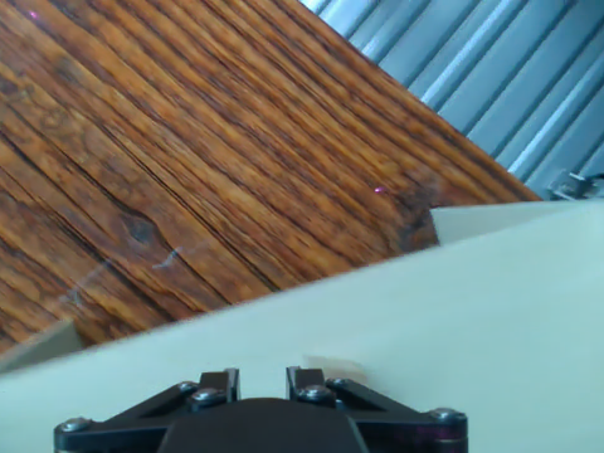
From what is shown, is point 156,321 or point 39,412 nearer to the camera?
point 39,412

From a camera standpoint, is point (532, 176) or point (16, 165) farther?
point (532, 176)

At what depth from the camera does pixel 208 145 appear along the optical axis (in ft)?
1.85

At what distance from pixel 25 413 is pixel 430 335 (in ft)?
0.76

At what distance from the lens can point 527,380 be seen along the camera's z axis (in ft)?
1.11

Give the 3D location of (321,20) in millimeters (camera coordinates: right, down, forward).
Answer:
(20, -210, 581)

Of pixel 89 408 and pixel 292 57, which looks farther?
pixel 292 57

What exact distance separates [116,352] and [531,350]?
0.778ft

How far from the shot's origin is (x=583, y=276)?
341 millimetres

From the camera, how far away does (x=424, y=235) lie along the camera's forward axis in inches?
23.47

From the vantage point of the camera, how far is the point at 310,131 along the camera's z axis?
58.0 centimetres

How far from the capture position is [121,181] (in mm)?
554

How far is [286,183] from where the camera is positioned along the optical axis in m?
0.58

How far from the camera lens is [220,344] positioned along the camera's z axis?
32.0 centimetres

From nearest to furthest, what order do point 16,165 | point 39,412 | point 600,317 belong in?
point 39,412, point 600,317, point 16,165

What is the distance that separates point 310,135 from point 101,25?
0.762 feet

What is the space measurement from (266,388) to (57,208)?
33.2 centimetres

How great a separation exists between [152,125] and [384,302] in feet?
1.10

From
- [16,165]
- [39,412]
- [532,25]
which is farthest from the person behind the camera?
[532,25]

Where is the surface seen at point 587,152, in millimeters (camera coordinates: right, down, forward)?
(299, -78, 617)

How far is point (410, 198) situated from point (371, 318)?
11.36 inches

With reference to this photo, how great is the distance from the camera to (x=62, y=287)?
0.55 m

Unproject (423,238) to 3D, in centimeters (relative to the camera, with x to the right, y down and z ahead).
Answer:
(12.5, 1.2, 59.6)
